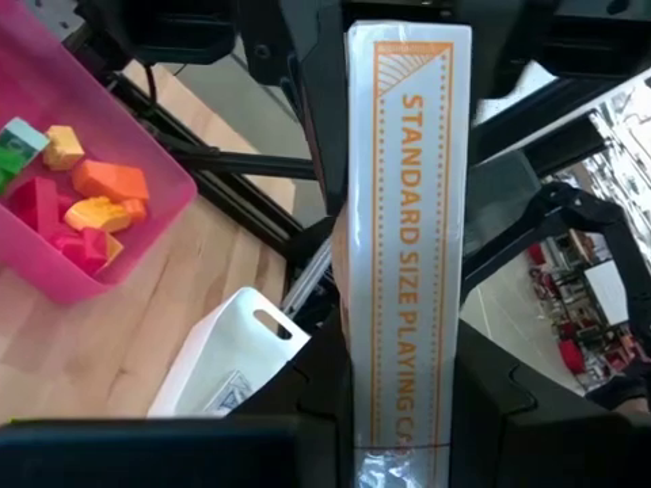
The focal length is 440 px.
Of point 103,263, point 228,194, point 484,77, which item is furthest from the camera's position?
point 228,194

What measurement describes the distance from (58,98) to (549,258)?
236.48 inches

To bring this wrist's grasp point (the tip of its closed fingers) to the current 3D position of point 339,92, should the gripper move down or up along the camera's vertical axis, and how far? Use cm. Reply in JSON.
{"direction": "up", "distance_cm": 5.6}

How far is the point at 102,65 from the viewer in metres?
0.495

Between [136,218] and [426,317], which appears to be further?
[136,218]

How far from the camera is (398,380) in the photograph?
76 millimetres

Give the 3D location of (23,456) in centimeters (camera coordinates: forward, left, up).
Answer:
(3.7, 2.5, -1.7)

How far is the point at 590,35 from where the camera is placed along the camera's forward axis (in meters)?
0.149

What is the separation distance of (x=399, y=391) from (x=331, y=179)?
0.046 meters

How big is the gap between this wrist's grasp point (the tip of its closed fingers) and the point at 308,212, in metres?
0.695

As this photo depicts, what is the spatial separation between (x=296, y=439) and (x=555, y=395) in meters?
0.045

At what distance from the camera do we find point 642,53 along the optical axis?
0.470ft

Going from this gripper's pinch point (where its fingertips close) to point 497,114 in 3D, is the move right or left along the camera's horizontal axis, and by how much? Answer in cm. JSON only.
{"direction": "right", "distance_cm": 19.3}

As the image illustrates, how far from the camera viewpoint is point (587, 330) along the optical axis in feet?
15.553

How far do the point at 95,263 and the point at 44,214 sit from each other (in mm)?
65

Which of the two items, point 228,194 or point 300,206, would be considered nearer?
point 228,194

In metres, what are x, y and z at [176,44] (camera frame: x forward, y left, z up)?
(0.160, 0.053, 0.071)

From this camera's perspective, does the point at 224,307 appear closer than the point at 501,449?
No

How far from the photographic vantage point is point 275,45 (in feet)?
0.450

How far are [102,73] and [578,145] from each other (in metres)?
4.048

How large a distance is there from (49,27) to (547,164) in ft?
12.851

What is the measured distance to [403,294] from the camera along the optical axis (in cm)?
7.4

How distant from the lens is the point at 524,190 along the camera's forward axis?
2321 millimetres

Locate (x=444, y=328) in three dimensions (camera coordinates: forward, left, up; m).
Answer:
(0.074, -0.020, -0.015)

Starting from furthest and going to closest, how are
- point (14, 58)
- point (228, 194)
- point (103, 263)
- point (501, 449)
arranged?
1. point (228, 194)
2. point (14, 58)
3. point (103, 263)
4. point (501, 449)

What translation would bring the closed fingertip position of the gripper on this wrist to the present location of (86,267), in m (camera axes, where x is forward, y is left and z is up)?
(0.269, 0.216, 0.000)

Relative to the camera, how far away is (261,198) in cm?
67.7
